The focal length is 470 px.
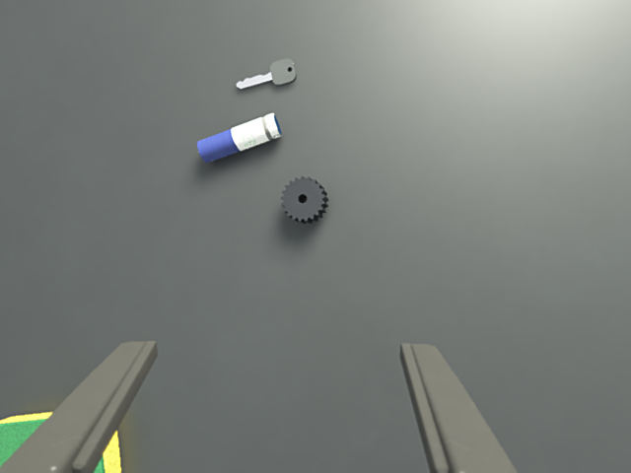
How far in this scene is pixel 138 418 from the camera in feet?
1.260

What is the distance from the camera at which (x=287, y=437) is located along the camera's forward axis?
1.183 ft

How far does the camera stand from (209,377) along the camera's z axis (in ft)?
1.233

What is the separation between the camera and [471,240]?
0.347 m

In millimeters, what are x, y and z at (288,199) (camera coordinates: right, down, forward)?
(-20, -28, 357)

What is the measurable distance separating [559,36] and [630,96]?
0.214ft

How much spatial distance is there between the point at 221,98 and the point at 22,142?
190mm

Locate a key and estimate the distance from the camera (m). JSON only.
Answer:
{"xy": [275, 75], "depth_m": 0.382}

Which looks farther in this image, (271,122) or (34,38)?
(34,38)

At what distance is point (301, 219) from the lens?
35.3 centimetres

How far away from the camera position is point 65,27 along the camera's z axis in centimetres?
42.7

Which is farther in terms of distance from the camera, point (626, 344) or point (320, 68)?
point (320, 68)

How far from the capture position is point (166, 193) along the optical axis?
39.6cm

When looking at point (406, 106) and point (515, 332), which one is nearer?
point (515, 332)

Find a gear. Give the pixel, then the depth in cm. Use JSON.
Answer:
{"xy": [300, 195], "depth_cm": 35.7}

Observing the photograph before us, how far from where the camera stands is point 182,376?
38.0cm

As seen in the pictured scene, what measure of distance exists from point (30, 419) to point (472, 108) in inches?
16.70

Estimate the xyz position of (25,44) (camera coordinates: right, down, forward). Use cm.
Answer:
(-26.5, -17.5, 43.4)

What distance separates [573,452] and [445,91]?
0.891ft

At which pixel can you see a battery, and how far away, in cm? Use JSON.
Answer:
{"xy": [239, 138], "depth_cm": 36.8}
